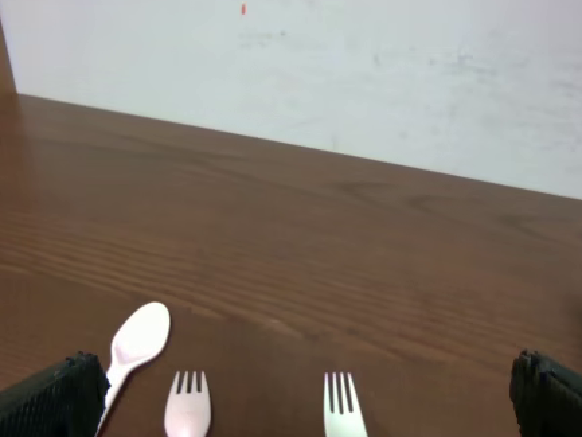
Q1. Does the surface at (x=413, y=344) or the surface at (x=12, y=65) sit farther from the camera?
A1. surface at (x=12, y=65)

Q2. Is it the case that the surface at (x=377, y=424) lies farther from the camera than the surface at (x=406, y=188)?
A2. No

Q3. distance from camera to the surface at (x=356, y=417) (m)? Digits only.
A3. 0.266

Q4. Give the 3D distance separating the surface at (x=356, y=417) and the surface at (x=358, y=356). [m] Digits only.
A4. 0.052

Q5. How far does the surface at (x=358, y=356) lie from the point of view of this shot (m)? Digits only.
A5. 0.312

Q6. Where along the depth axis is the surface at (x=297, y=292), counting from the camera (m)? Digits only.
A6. 0.363

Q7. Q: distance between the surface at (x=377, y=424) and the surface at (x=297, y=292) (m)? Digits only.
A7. 0.125

